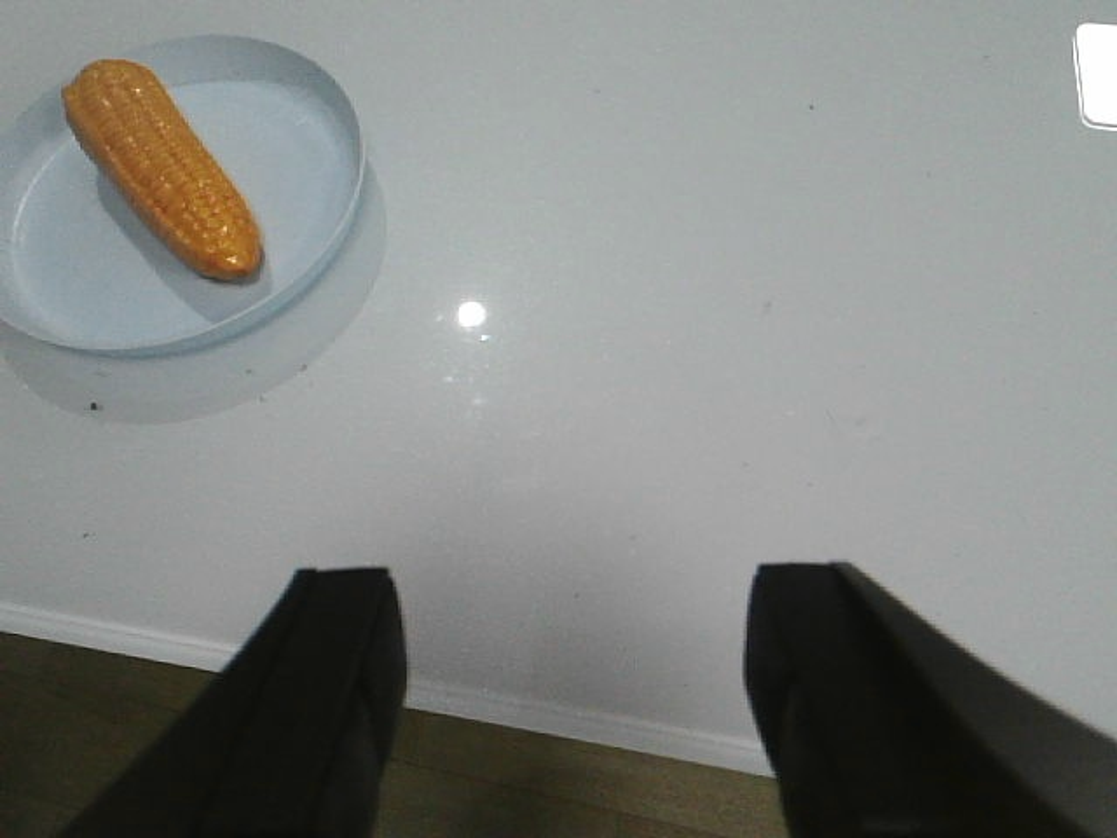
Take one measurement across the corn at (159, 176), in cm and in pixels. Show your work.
Physical span ≈ 4.0 cm
Opposite edges: (128, 200), (202, 144)
Apparent span = √((202 - 128)² + (200 - 144)²) = 93 px
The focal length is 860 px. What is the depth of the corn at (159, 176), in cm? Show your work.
Depth = focal length × physical span / apparent span = 860 × 4.0 / 93 = 37.0 cm
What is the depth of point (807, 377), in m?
0.355
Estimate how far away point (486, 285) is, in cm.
38.3
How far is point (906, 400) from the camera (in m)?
0.348
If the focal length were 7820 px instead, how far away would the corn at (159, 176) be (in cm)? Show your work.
Depth = focal length × physical span / apparent span = 7820 × 4.0 / 93 = 336.3 cm
